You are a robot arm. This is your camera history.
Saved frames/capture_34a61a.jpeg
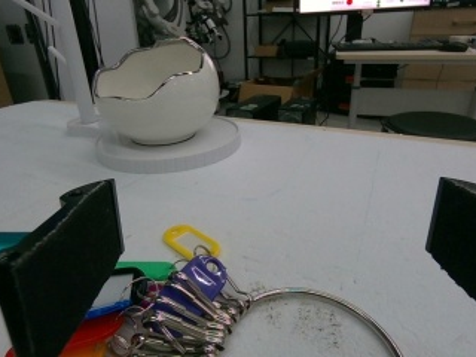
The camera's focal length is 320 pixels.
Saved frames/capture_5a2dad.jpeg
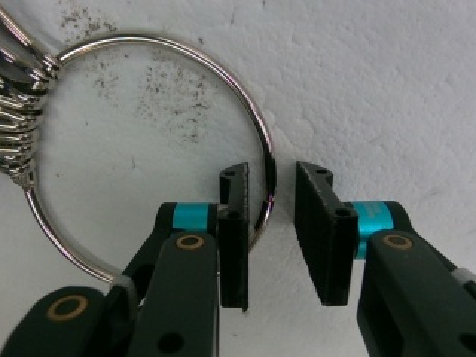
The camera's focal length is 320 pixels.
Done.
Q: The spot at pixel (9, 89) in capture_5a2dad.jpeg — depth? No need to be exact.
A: 9 cm
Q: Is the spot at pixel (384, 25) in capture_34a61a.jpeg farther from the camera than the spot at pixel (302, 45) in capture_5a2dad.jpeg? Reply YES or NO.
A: YES
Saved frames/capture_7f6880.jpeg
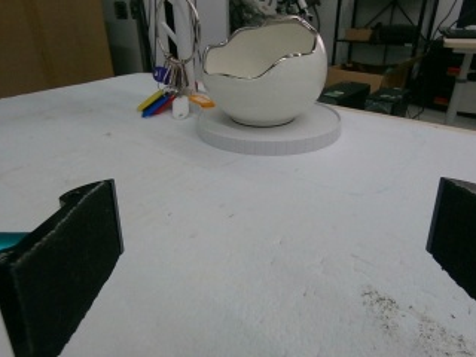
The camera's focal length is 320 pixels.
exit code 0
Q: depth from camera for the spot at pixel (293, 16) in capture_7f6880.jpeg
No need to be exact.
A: 34 cm
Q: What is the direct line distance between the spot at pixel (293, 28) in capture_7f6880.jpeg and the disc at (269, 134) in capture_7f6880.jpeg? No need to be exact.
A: 12 cm
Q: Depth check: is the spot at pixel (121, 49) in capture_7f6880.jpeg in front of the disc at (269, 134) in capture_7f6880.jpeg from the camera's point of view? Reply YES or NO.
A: NO
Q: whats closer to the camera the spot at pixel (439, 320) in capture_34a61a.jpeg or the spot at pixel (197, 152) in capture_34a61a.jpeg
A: The spot at pixel (439, 320) in capture_34a61a.jpeg
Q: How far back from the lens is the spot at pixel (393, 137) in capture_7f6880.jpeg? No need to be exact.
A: 35 cm
